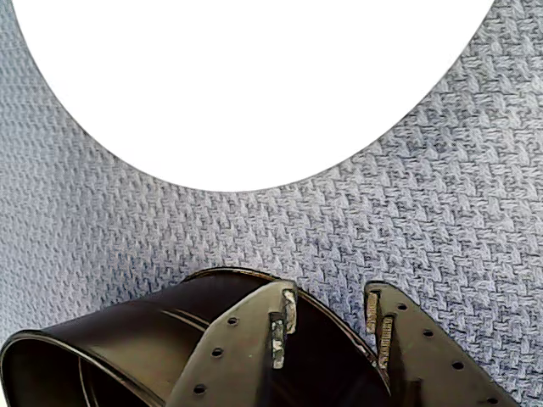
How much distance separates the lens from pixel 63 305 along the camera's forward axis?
28.8 cm

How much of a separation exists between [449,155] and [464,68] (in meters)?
0.033

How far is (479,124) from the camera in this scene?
0.152 meters

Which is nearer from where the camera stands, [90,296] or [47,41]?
[47,41]

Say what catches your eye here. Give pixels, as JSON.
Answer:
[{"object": "recipient", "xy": [127, 347]}, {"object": "plate", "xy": [254, 86]}]

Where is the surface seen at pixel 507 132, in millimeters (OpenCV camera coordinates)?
(70, -24, 146)

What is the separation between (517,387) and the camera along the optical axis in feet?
0.551

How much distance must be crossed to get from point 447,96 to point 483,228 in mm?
50

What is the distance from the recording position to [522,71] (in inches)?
5.40

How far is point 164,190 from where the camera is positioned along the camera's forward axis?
0.731 ft

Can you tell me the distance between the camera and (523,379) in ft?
0.542

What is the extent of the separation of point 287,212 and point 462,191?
0.077m

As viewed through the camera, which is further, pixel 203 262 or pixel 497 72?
pixel 203 262

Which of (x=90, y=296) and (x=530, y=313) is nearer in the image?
(x=530, y=313)

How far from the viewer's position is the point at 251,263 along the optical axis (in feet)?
0.700

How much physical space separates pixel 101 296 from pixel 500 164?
0.793ft

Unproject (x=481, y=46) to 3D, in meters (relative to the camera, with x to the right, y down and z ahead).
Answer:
(0.061, -0.054, 0.143)

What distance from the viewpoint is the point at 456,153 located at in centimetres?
15.9
